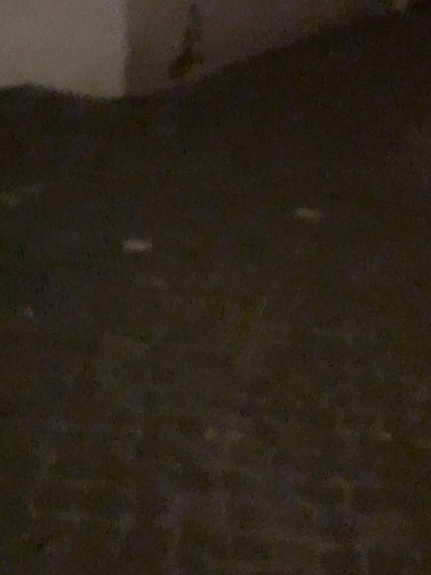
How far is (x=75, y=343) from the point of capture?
2.68 m

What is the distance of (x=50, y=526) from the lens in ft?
6.52

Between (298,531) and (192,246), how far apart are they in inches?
61.3

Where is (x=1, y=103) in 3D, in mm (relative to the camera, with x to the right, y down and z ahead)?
(-1170, -1008, 4954)

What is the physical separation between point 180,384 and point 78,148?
6.84 ft

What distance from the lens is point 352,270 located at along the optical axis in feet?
10.8

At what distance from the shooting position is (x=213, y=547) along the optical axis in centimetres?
194

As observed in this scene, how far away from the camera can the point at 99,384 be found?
2497 millimetres

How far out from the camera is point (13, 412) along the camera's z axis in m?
2.36

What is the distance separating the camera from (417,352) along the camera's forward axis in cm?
277

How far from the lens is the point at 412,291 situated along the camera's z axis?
3165 mm

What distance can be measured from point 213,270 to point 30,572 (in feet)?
4.98

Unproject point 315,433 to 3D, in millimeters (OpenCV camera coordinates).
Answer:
(267, 392, 2352)

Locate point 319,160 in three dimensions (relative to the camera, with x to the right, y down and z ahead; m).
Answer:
(0.52, -0.63, 4.40)

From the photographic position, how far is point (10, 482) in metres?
2.12
